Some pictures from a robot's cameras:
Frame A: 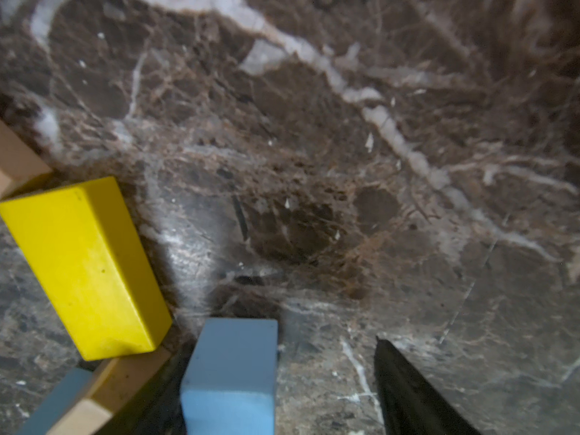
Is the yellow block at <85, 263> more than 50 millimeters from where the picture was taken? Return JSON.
{"answer": true}

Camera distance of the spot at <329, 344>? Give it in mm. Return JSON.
{"answer_mm": 109}

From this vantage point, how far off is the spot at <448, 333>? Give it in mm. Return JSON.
{"answer_mm": 108}

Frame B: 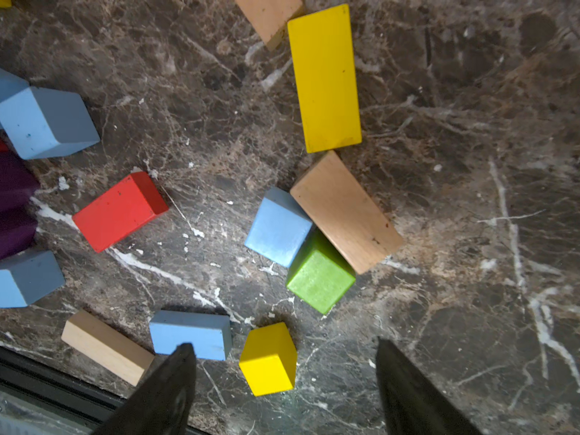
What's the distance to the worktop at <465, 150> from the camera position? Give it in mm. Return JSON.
{"answer_mm": 139}

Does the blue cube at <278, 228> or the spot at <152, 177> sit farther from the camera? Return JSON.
{"answer": "spot at <152, 177>"}

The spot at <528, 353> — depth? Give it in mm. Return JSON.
{"answer_mm": 171}

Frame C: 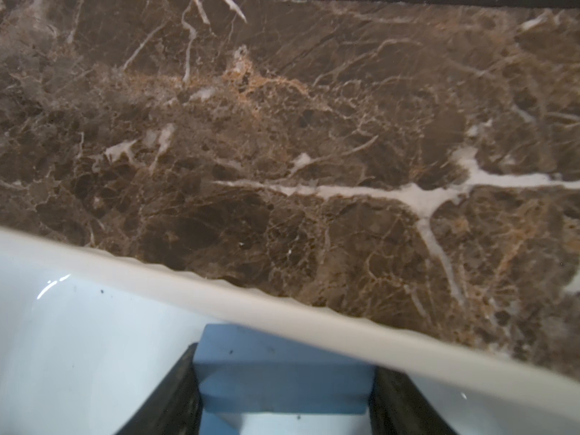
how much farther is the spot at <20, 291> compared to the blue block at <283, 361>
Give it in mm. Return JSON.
{"answer_mm": 49}

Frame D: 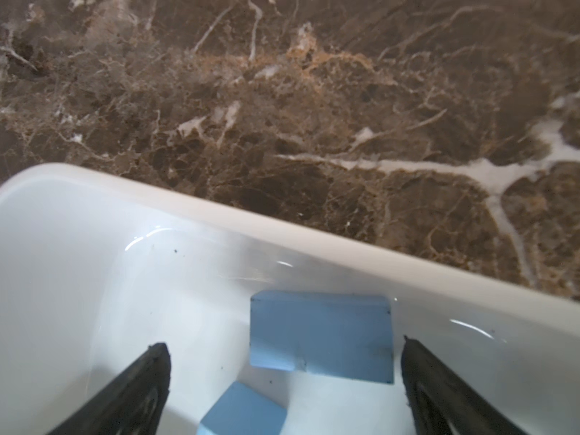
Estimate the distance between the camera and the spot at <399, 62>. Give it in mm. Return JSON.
{"answer_mm": 123}

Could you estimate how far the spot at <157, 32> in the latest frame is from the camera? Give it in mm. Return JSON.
{"answer_mm": 165}

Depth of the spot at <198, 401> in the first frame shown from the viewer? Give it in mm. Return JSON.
{"answer_mm": 73}

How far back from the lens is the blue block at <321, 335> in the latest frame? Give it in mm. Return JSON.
{"answer_mm": 103}

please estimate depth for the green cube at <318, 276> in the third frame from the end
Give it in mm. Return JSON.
{"answer_mm": 140}

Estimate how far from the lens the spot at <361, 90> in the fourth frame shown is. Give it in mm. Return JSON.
{"answer_mm": 126}

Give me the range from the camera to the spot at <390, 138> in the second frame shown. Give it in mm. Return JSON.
{"answer_mm": 142}

